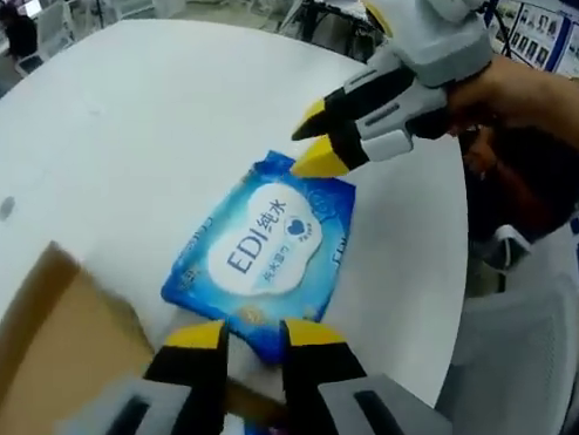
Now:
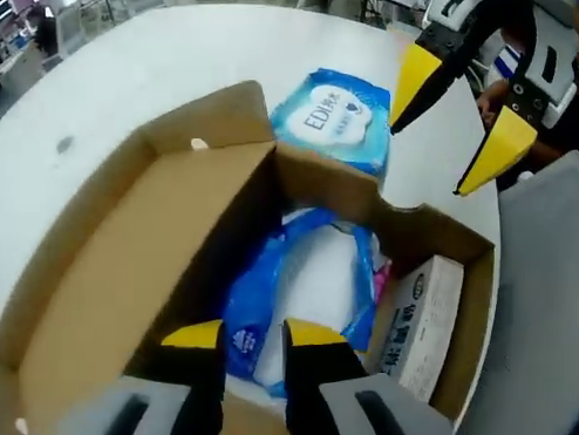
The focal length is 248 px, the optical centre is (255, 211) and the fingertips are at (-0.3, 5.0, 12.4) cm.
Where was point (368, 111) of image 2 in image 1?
[318, 232]
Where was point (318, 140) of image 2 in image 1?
[238, 289]
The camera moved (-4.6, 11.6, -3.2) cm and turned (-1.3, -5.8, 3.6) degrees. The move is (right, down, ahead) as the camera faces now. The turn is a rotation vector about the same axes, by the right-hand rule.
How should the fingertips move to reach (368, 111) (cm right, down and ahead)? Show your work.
In image 1: (318, 232)
Lens distortion: too large to triangulate
Depth ~ 23.1 cm
Right of the camera ~ 12.2 cm
Down from the camera ~ -10.6 cm
Offset = (right, down, depth) - fingertips = (12.2, -10.6, 23.1) - (-0.3, 5.0, 12.4) = (12.5, -15.6, 10.7) cm
Between the fingers? no
